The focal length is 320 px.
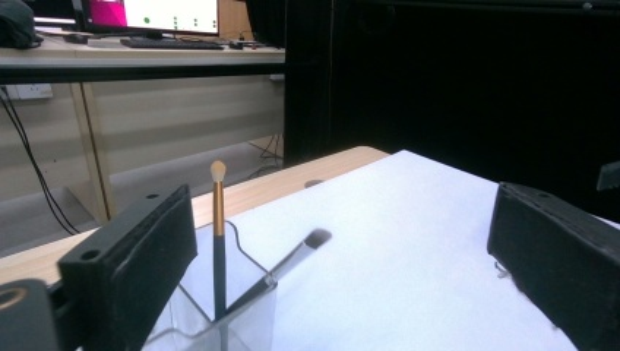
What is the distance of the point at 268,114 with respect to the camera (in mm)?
1922

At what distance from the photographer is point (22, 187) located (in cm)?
110.6

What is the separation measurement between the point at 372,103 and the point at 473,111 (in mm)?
475

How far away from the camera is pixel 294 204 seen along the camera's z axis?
441 millimetres

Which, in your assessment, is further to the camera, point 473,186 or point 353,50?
point 353,50

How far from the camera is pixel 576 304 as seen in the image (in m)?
0.07

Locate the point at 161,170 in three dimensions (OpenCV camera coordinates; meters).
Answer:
(-0.781, -0.026, 1.658)

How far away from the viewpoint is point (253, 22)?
2.13 meters

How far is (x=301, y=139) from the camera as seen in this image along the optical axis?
160.2 centimetres

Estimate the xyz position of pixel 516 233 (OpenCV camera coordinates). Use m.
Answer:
(0.054, 0.015, 0.082)

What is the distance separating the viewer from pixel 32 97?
3.423 feet

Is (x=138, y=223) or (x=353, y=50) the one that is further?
(x=353, y=50)

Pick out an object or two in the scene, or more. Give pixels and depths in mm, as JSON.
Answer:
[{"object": "holder", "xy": [221, 323], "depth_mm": 160}]

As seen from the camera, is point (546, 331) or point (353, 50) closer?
point (546, 331)

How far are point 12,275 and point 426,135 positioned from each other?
138.2 centimetres

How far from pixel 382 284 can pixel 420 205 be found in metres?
0.19

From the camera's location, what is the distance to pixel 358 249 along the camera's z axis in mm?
365

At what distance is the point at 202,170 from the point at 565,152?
1687 millimetres
